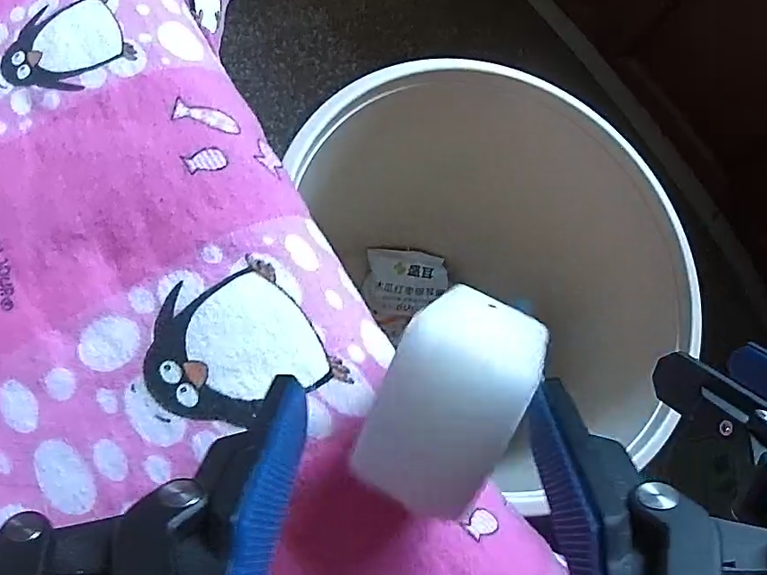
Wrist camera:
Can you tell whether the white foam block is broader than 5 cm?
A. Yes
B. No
B.
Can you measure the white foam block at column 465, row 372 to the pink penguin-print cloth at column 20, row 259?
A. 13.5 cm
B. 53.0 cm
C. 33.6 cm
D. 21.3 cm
A.
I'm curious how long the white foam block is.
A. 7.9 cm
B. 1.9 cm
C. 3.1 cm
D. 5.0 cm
D.
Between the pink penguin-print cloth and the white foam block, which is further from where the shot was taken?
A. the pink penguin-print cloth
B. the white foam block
A.
